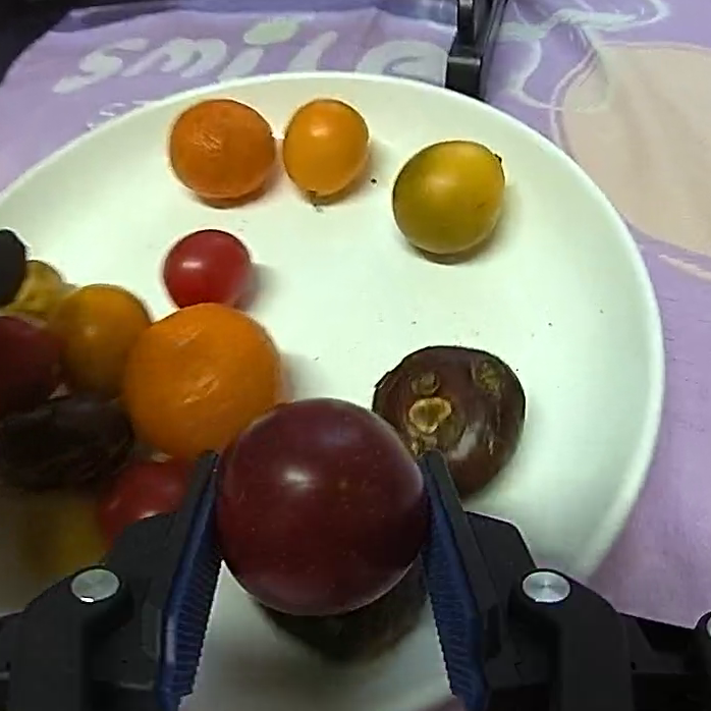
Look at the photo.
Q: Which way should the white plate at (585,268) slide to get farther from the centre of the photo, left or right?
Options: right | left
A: right
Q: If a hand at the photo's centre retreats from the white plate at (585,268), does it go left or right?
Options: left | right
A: left
